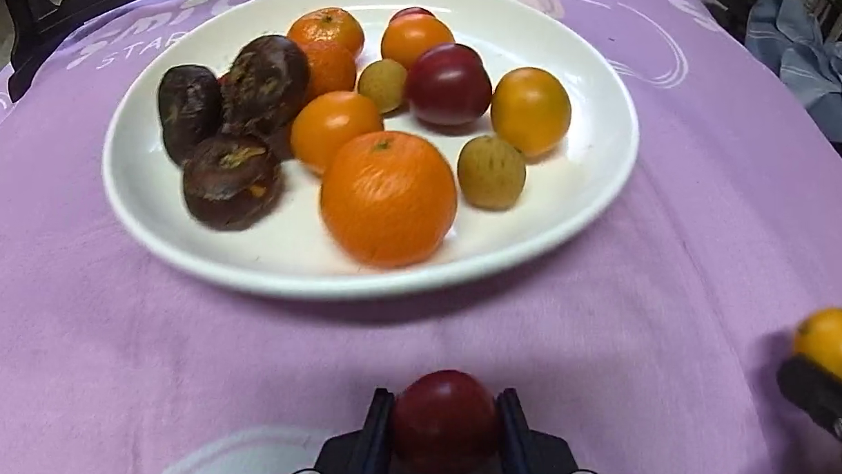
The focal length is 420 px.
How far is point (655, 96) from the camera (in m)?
0.227
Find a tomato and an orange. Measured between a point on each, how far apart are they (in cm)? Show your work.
Tomato: pixel (444, 418), depth ≈ 10.4 cm
Orange: pixel (386, 193), depth ≈ 12.2 cm
Gap in the image plane ≈ 6.3 cm
Depth gap = 12.2 − 10.4 = 1.8 cm
Total distance = √(gap in the image plane² + depth gap²) = √(6.3² + 1.8²) = 6.6 cm
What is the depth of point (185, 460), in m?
0.115
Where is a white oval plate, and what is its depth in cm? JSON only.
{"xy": [286, 256], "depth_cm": 14.6}
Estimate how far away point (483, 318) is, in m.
0.150
